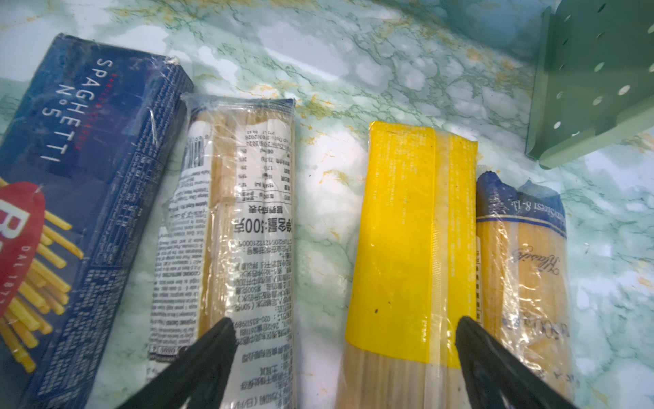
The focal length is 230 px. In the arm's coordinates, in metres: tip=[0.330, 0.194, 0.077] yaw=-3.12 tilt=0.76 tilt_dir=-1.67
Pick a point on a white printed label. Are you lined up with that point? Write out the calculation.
White printed label: pixel (240, 230)
Going straight down, the gripper lands at: (331, 304)
Offset right in the image ≈ -0.054 m
Offset up in the image ≈ 0.042 m
Image right, in the arm's axes = (cos(yaw), sin(yaw)) = (cos(-3.12), sin(-3.12)) = (-1.000, -0.022)
Image up, in the arm's axes = (-sin(yaw), cos(yaw)) = (0.022, -1.000)
Move = offset right * image right + offset up * image up = -0.054 * (-1.000, -0.022) + 0.042 * (0.022, -1.000) = (0.055, -0.041) m
Goal = tip + move = (0.330, 0.194) + (0.055, -0.041) = (0.385, 0.153) m
Length of the move = sqrt(0.055^2 + (-0.041)^2) = 0.069 m
Lined up (within 0.02 m)? 0.069 >= 0.02, so no
